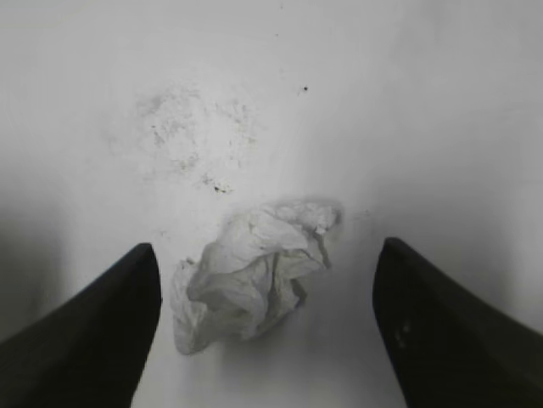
Input: Could you tell me the side and height adjustment to line the gripper up with the wad (centimeters)? Return JSON. Count right and down as positive.
Output: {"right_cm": -0.7, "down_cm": 2.5}
Input: What's the z-distance of the wad from the camera (centimeters)? Return JSON.
Output: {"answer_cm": 16.3}
